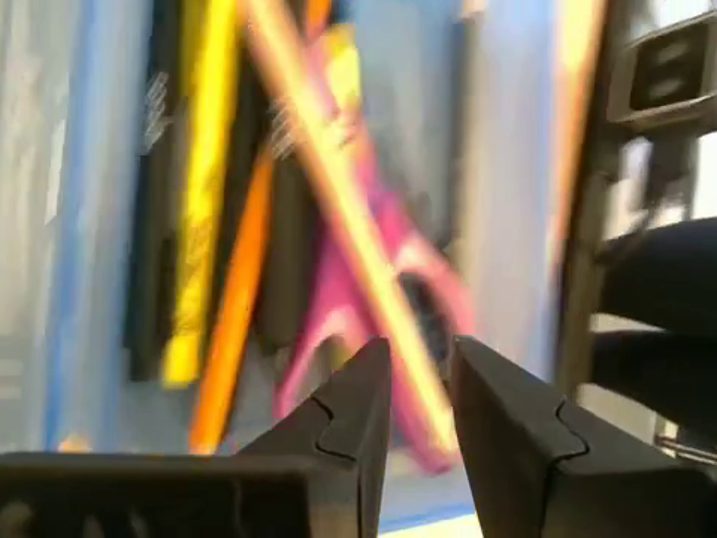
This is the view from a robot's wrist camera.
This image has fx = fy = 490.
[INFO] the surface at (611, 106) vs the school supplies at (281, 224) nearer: The school supplies at (281, 224)
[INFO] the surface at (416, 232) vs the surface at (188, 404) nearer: The surface at (188, 404)
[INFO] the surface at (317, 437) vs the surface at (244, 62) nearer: The surface at (317, 437)
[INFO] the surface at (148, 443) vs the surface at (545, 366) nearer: The surface at (148, 443)
